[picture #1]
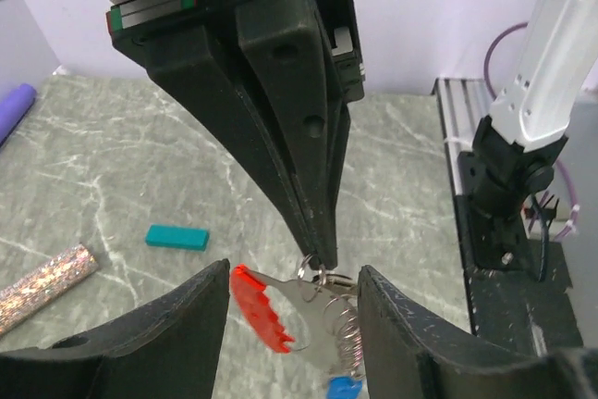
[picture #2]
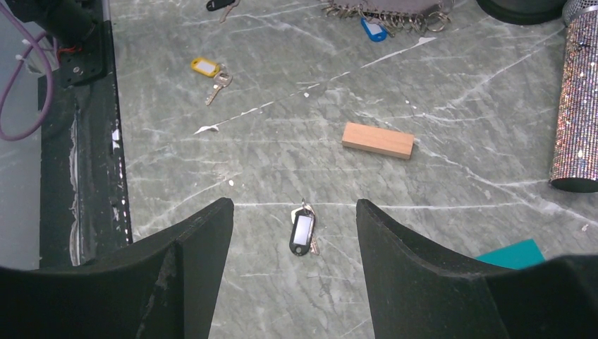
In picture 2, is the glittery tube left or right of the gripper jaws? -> right
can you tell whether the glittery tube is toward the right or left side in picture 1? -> left
